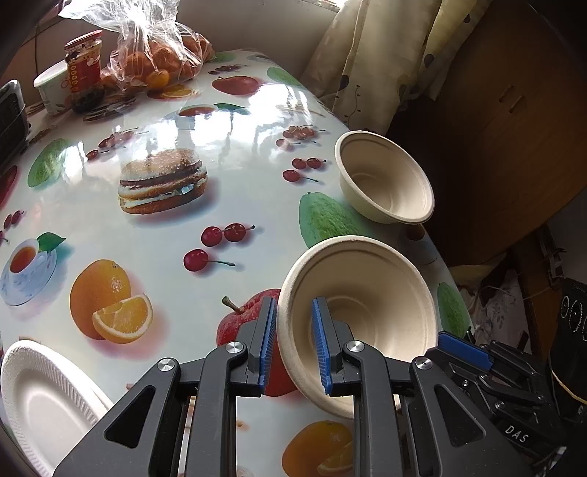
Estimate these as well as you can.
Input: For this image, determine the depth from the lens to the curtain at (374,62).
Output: Its depth is about 35.0 cm.
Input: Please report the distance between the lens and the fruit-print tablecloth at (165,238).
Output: The camera is 16.8 cm from the fruit-print tablecloth at (165,238).
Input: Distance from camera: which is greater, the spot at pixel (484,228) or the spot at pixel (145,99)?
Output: My answer is the spot at pixel (484,228).
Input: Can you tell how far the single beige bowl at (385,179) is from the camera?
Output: Maybe 27.1 cm.
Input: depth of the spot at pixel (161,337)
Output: Around 13.5 cm.
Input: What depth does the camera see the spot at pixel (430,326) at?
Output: The camera is 14.8 cm from the spot at pixel (430,326).
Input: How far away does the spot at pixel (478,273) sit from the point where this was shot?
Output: About 68.3 cm from the camera.
